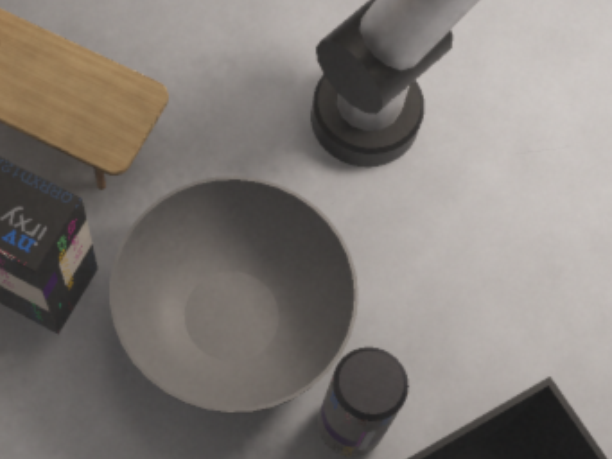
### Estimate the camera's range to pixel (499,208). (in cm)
109.5 cm

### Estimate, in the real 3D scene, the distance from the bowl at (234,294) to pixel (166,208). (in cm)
9.5 cm

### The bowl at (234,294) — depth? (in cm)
104.4 cm

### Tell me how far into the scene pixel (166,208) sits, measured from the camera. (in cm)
101.1 cm

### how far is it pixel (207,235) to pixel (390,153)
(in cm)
17.1 cm

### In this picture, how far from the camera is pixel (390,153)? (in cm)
107.7 cm

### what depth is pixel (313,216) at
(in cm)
101.2 cm

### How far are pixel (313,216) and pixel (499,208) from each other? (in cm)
17.8 cm

